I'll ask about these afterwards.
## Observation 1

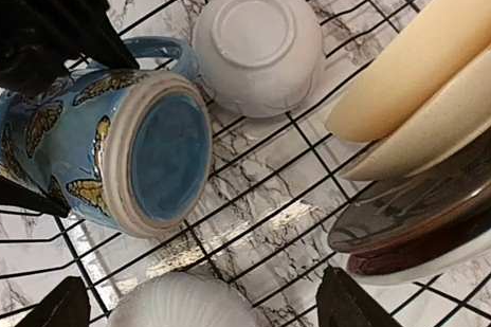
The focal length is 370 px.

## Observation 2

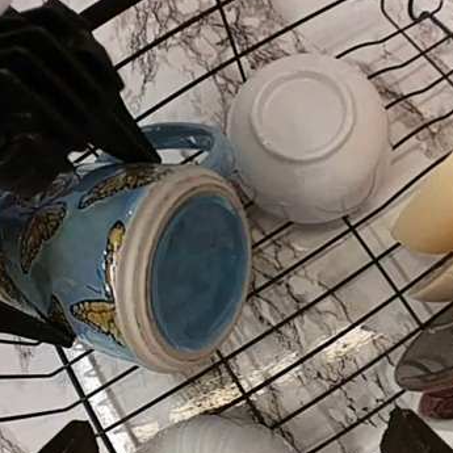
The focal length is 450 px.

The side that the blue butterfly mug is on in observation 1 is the left.
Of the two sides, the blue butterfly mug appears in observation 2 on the left.
